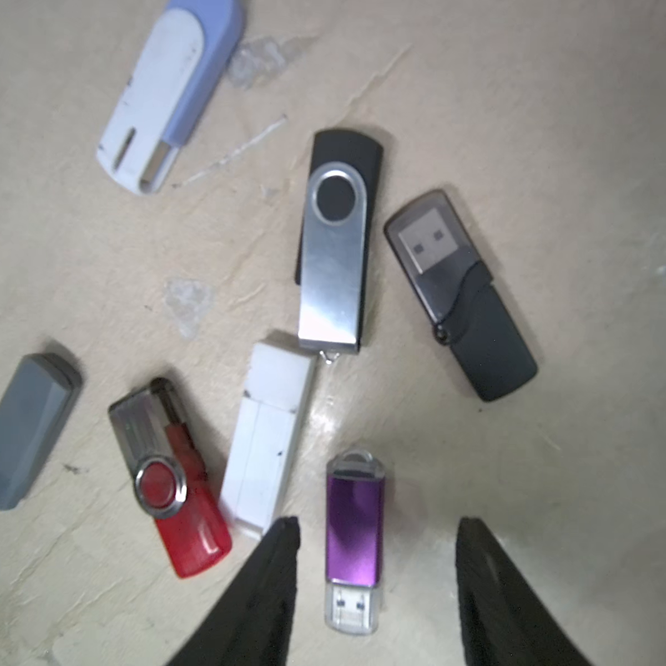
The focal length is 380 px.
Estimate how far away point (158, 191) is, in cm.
11.8
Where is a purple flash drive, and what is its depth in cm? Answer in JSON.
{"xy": [356, 470], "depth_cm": 11.0}
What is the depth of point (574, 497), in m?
0.109
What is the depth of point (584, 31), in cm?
9.7
